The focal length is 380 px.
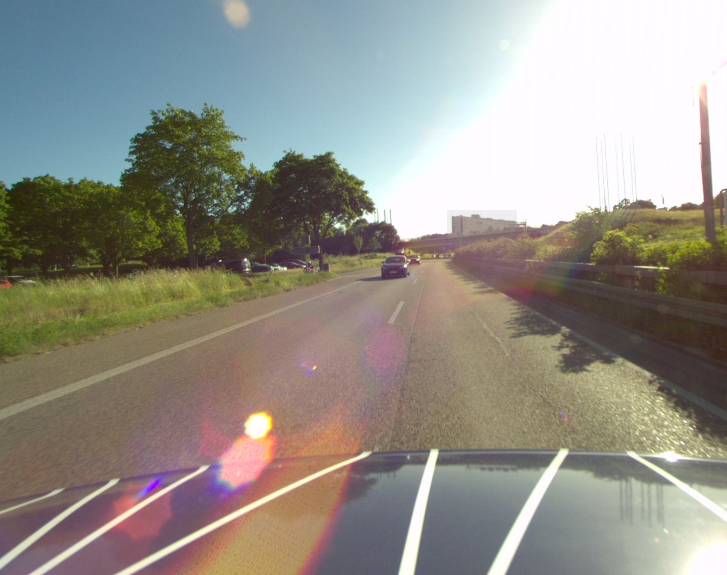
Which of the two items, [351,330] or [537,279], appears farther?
[537,279]

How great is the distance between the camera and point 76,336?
367 inches

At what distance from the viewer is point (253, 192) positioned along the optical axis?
3351cm

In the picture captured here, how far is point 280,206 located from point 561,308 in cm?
3168

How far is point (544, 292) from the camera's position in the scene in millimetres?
11768

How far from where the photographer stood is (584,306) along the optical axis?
847 centimetres

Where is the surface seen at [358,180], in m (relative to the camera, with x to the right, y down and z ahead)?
(-0.18, -11.85, 42.44)

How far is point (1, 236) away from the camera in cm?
5418

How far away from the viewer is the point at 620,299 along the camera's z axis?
6.87 meters

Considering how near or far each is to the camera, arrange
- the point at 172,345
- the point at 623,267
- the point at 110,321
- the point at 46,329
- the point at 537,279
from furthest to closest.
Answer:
1. the point at 537,279
2. the point at 110,321
3. the point at 46,329
4. the point at 172,345
5. the point at 623,267

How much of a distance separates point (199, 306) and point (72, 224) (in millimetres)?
41026

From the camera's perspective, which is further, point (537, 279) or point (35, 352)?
point (537, 279)

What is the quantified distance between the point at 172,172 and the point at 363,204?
16.7m

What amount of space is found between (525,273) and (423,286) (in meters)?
6.41

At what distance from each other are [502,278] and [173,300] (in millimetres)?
13868

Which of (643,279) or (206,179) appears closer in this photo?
(643,279)

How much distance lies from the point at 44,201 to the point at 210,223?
24.1 metres

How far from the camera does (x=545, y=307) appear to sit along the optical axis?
400 inches

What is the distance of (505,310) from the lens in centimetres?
1013

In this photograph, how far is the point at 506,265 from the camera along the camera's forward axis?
67.4 feet

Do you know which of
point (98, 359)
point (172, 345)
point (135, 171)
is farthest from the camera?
point (135, 171)

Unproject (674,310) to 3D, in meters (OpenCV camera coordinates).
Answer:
(4.87, 0.38, 5.23)

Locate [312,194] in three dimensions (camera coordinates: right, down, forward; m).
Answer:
(-4.46, -8.91, 37.40)
